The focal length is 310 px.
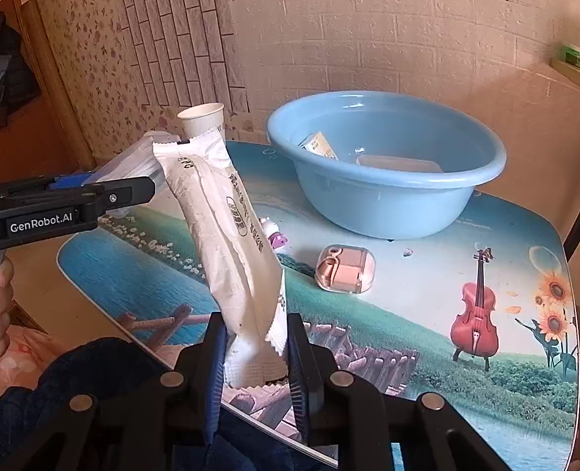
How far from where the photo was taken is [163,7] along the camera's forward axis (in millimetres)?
825

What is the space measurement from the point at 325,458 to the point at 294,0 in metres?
0.92

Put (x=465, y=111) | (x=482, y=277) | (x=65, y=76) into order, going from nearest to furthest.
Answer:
1. (x=482, y=277)
2. (x=465, y=111)
3. (x=65, y=76)

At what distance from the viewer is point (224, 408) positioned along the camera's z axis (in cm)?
18.5

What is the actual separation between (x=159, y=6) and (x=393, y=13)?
2.797 feet

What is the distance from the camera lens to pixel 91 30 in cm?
105.9

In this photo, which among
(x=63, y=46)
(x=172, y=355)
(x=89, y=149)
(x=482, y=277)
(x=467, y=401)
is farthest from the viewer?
(x=89, y=149)

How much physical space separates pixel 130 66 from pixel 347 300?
1.46 meters

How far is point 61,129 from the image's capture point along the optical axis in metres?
1.76

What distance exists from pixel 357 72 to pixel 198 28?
57.9 cm

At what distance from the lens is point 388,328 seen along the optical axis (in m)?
0.22

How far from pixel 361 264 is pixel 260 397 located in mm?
126

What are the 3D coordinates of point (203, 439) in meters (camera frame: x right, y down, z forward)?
(-0.020, 0.051, 0.061)

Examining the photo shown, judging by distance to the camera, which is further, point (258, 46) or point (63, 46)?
point (63, 46)

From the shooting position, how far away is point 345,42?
672 mm

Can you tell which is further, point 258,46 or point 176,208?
point 258,46

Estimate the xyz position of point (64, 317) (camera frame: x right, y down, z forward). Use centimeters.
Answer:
(-90.5, 33.5, 94.6)

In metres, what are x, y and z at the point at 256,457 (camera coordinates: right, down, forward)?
(-0.019, 0.161, 0.176)

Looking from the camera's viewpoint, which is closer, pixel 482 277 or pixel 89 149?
pixel 482 277

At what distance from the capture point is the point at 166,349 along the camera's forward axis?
0.21 meters

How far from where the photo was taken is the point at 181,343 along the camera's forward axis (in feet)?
0.71

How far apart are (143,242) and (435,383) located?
0.32m

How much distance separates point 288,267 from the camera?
277 millimetres
